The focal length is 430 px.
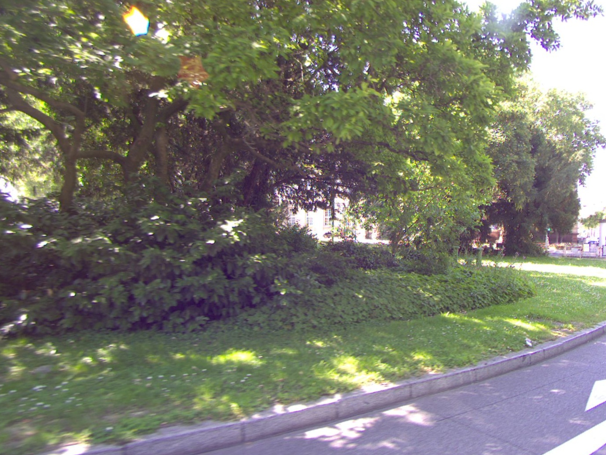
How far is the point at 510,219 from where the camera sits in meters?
26.8

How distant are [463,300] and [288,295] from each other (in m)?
3.81

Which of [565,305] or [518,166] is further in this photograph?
[518,166]

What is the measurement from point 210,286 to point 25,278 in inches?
103

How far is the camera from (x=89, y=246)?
5.23 meters

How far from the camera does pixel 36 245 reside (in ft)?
17.9

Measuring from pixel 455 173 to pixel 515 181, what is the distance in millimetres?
18907

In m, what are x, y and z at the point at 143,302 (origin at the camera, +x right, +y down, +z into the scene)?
(-2.00, 0.91, 5.62)

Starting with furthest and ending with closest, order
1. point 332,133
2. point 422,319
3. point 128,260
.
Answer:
point 422,319
point 128,260
point 332,133

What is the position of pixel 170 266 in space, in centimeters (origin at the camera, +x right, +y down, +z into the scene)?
(-163, 47, 552)

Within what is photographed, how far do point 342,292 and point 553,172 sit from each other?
26339mm

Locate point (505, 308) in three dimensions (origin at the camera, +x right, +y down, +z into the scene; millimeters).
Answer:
(3744, 1433, 7748)

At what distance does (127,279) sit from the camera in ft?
18.3

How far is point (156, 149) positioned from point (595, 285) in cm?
1227

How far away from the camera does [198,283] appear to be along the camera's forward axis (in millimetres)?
5475

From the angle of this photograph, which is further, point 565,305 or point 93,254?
point 565,305

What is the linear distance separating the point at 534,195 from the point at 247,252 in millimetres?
24443

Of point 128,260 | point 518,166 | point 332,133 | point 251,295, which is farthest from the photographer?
point 518,166

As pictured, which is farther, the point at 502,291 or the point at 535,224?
the point at 535,224

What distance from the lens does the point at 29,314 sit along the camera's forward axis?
16.9ft

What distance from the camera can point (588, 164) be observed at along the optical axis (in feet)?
144

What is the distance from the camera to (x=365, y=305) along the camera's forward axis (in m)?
6.57

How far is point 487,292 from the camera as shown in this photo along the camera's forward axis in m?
8.55
